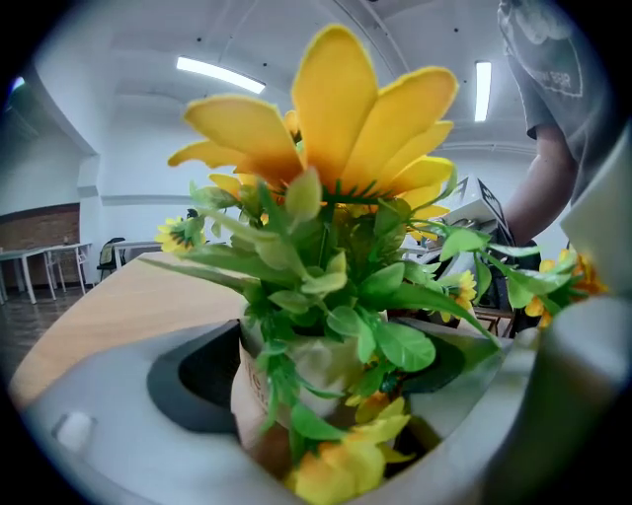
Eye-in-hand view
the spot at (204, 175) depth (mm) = 2266
